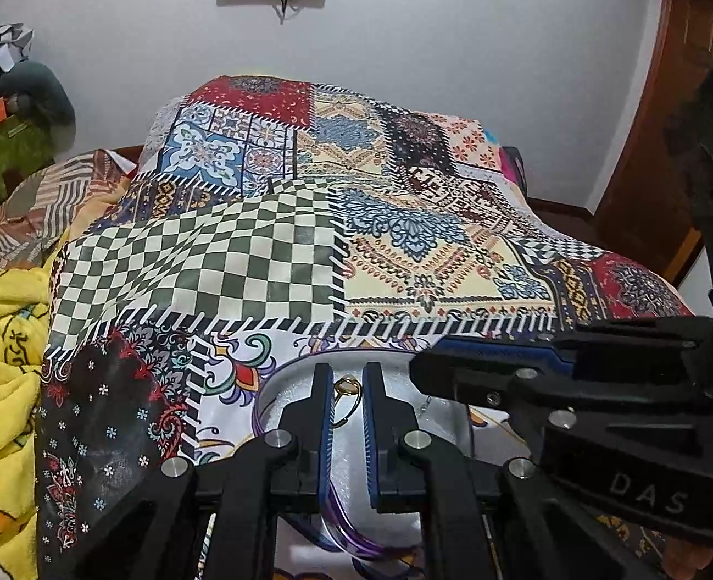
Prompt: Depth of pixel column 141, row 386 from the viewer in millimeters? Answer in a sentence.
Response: Pixel column 141, row 386 appears at a camera distance of 154 millimeters.

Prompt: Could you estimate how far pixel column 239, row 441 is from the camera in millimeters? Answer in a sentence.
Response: The picture puts pixel column 239, row 441 at a depth of 147 millimeters.

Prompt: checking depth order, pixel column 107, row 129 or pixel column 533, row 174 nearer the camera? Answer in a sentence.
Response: Of pixel column 107, row 129 and pixel column 533, row 174, the shallower in depth is pixel column 107, row 129.

